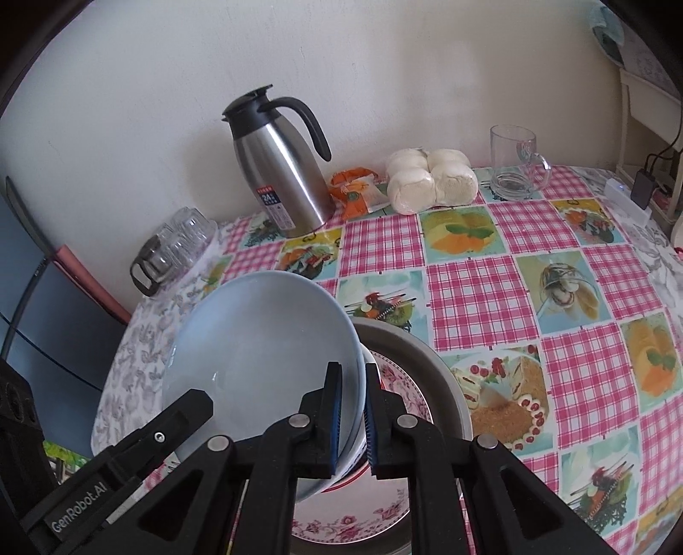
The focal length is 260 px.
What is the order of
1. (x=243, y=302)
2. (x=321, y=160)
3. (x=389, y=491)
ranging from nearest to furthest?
(x=243, y=302), (x=389, y=491), (x=321, y=160)

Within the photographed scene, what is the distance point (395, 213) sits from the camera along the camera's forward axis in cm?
42.2

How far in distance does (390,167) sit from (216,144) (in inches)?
16.18

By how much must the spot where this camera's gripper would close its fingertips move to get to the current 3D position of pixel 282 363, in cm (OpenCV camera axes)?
(-3.8, 0.0, 1.7)

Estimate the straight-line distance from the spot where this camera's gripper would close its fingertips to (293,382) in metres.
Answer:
0.04

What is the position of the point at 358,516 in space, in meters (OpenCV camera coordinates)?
(0.010, 0.177, 0.162)

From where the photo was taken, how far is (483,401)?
8.54 inches

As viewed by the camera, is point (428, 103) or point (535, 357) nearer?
point (535, 357)

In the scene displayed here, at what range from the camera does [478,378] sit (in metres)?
0.23

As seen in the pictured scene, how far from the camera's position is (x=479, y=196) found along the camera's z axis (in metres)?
0.39

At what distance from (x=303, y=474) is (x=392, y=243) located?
0.35m

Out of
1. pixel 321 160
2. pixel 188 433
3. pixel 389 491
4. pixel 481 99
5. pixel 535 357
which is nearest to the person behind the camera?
pixel 188 433

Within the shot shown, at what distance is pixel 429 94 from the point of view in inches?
14.38

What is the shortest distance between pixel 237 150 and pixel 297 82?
192mm

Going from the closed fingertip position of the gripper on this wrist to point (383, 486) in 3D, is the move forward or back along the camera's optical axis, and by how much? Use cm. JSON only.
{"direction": "forward", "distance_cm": 4.5}

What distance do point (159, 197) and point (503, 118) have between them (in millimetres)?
913

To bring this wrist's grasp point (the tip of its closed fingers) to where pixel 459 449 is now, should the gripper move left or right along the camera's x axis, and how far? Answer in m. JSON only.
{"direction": "right", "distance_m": 0.034}

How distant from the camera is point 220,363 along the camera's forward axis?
0.15 meters

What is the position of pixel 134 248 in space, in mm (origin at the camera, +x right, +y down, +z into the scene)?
(-840, -207, 771)

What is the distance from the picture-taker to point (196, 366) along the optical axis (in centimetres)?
13.7

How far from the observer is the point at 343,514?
16.7 centimetres

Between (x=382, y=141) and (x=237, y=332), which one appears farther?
(x=382, y=141)

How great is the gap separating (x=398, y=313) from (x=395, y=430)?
0.24 metres

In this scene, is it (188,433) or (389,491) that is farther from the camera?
(389,491)

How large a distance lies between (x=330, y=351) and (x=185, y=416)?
3.29 inches

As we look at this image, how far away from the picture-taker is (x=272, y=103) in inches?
11.86

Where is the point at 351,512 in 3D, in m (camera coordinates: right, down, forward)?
(0.004, 0.177, 0.167)
